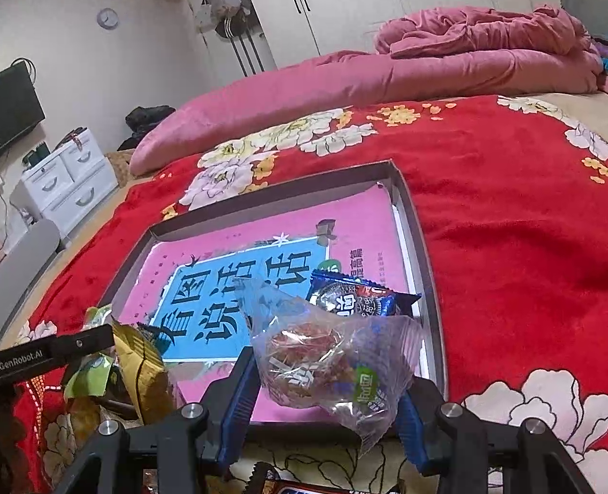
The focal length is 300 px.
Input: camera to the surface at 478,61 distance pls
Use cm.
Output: That's 47.5 cm.
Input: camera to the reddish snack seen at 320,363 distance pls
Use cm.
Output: That's 9.2 cm.
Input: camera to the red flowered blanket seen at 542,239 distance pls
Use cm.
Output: That's 15.7 cm.
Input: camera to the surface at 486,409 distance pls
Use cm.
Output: That's 10.3 cm.
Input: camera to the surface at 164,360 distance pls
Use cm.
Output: That's 20.5 cm.
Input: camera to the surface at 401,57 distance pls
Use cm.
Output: That's 53.4 cm.
